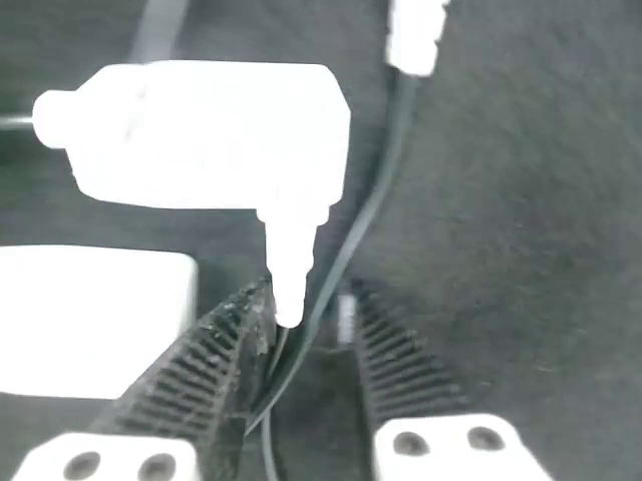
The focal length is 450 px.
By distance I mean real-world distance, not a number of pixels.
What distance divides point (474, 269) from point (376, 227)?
31 mm

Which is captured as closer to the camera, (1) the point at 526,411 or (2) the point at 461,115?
(2) the point at 461,115

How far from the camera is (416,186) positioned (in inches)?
4.61

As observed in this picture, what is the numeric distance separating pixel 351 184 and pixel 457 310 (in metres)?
0.048

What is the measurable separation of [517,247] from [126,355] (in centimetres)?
10.7

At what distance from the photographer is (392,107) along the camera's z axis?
11.0 centimetres

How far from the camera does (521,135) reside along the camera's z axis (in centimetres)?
11.7

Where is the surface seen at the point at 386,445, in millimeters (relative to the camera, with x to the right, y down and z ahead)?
(9, 34, 74)

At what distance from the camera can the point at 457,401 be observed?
0.086 m

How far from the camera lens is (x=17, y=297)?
4.25 inches

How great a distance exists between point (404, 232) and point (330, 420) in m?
0.061

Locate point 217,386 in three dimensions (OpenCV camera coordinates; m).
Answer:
(-0.022, 0.028, 0.089)

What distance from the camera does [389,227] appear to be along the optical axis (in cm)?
11.9

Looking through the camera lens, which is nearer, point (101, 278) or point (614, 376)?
point (101, 278)

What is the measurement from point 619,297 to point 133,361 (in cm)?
13.8

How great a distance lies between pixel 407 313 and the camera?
5.03 inches

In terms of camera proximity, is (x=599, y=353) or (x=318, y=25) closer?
(x=318, y=25)

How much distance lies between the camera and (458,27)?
10.7cm

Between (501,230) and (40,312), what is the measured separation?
119 mm

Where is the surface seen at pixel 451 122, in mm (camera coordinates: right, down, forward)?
(30, -30, 113)

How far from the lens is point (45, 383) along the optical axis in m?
0.113
